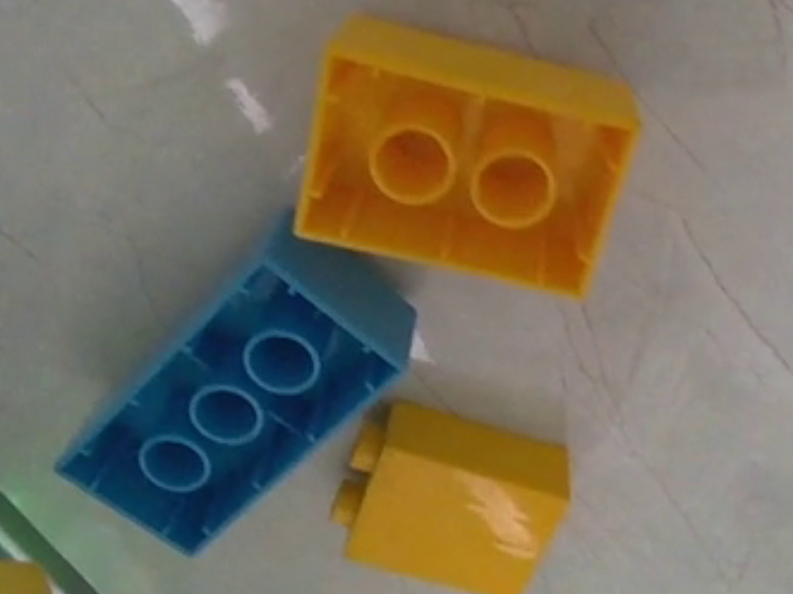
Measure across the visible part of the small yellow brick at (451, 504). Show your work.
True span ≈ 3.5 cm
Edge pixels: (430, 581), (475, 422)
Span in pixels = √((475 − 430)² + (581 − 422)²) = 165 px
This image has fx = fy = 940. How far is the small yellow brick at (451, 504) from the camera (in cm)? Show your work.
Distance from the camera = focal length × true span ÷ span in pixels = 940 × 3.5 ÷ 165 = 19.9 cm
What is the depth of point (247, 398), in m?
0.165
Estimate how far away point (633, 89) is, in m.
0.161
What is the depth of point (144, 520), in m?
0.177
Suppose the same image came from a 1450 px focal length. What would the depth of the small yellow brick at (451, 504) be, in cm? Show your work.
Distance from the camera = focal length × true span ÷ span in pixels = 1450 × 3.5 ÷ 165 = 30.8 cm
